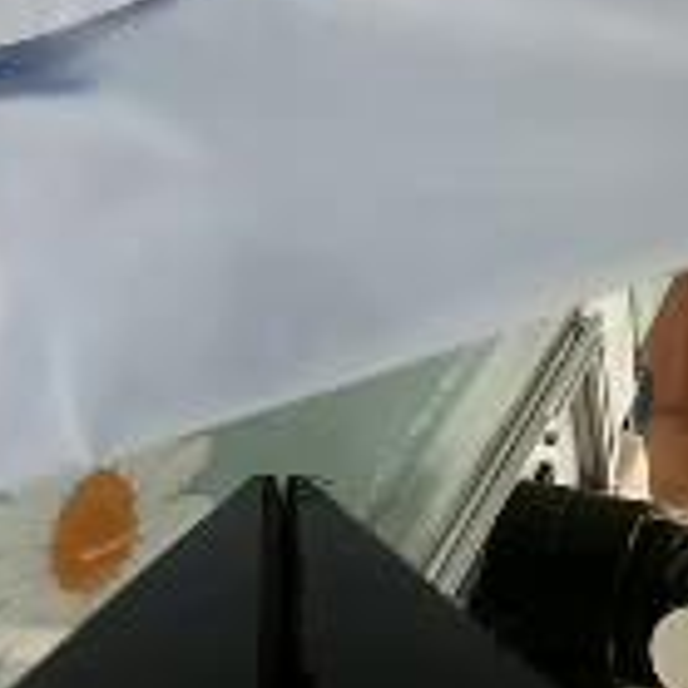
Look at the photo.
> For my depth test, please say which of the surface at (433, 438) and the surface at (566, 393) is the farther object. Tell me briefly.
The surface at (566, 393) is further away.
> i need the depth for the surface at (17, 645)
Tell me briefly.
The surface at (17, 645) sits about 34.7 centimeters away.
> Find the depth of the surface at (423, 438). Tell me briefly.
57.7 centimeters.
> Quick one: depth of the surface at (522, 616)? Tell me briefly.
Maybe 61.6 centimeters.
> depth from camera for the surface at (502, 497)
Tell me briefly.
Maybe 62.9 centimeters.
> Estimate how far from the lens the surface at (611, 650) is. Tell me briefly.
That's 59.3 centimeters.
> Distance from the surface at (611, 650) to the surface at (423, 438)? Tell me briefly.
Straight line: 14.2 centimeters.
